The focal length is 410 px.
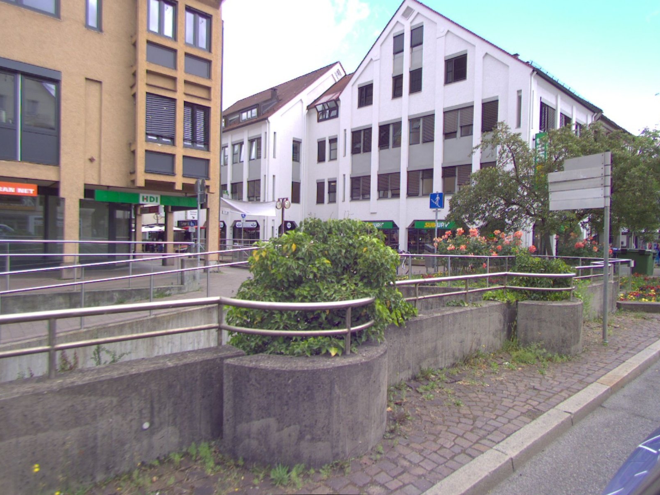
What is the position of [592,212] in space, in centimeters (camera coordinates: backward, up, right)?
(-1695, 139, 1077)

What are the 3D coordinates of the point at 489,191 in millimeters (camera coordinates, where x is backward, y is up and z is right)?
(-17354, 2290, 6709)

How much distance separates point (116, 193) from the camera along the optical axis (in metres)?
13.8

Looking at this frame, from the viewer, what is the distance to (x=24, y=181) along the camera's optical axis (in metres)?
12.8

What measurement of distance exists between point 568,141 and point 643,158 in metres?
2.34

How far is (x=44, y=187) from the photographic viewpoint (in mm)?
14287

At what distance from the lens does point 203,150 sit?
14798 mm

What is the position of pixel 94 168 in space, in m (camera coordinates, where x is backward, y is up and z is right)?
(-13.19, 2.48, -7.69)

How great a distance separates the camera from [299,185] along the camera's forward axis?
3427 cm

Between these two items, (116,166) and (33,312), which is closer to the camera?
(33,312)

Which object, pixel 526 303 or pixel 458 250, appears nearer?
pixel 526 303

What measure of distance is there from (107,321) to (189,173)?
7088 mm

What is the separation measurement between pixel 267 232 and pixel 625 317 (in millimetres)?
26275

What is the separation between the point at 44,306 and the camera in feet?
31.6

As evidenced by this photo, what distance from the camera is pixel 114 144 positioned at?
13.5 metres

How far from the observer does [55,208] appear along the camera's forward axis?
1460 centimetres

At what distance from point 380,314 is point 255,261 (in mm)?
9089

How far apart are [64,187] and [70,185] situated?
7.5 inches

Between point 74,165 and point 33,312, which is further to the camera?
point 74,165

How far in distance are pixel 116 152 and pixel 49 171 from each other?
206 cm

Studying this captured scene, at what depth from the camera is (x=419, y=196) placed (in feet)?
87.2

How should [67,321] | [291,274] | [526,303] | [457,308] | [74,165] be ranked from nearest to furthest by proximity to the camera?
[291,274]
[526,303]
[67,321]
[457,308]
[74,165]

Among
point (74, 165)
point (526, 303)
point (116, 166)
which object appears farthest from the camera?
point (116, 166)
